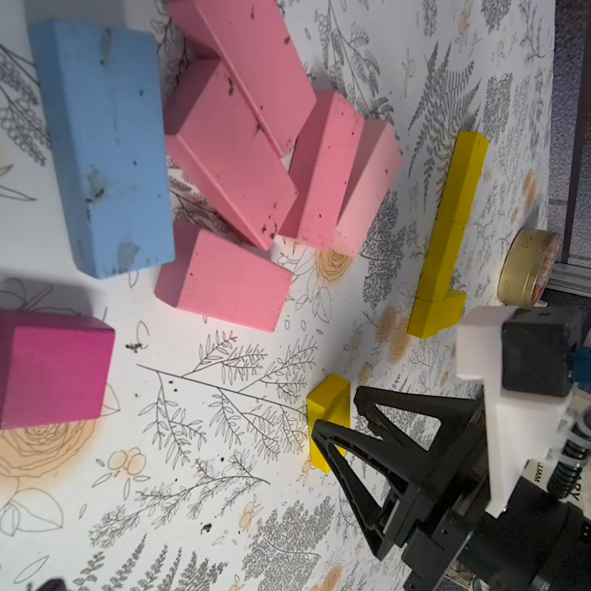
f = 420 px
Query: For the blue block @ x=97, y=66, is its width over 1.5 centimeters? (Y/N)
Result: Y
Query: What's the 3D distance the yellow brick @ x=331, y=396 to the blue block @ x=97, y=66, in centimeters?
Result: 20.8 centimeters
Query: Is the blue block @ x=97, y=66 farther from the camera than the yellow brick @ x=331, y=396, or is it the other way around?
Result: the yellow brick
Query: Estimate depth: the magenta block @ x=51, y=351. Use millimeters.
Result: 122 millimeters
